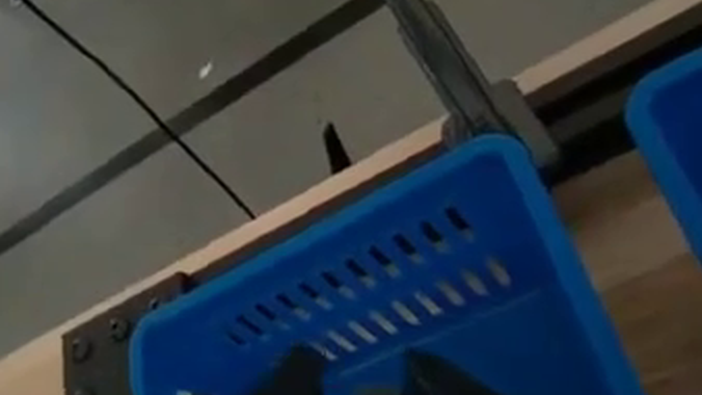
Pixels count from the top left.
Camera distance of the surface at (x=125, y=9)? 2.02 metres
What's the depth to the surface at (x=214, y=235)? 1.47 metres
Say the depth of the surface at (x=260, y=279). 0.17 metres
